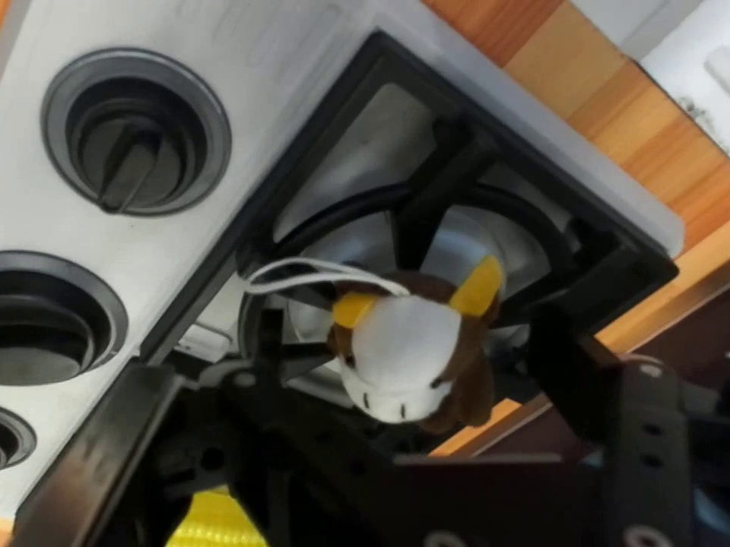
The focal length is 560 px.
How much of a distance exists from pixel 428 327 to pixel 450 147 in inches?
1.98

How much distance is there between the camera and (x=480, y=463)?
9.8 centimetres

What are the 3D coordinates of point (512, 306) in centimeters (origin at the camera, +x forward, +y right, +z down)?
(19.5, 5.0, 1.1)

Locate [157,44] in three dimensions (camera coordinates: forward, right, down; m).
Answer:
(0.133, -0.051, -0.056)

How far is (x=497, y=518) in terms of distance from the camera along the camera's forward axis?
0.084 m

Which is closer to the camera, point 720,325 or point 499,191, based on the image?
point 499,191

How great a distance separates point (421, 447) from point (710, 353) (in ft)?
0.411

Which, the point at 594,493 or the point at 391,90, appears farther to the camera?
the point at 391,90

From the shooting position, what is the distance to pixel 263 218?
163 mm

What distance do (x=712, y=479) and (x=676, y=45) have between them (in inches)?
4.79

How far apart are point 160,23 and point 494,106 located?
0.091m

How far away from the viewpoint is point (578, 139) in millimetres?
180

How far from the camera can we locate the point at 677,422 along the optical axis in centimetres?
10.1

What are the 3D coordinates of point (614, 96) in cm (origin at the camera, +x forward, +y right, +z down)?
(17.7, 7.5, -5.4)

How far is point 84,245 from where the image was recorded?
0.548 ft

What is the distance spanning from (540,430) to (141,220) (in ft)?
0.706

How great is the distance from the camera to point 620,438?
9.6 cm

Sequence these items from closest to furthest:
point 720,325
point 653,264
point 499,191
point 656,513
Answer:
point 656,513 < point 499,191 < point 653,264 < point 720,325

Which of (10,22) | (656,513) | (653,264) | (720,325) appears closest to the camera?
(656,513)

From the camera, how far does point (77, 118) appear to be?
13.8cm

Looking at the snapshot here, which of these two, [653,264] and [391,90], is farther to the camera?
[653,264]

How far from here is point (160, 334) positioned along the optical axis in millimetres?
190

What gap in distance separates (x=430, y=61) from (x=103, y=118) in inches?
3.38
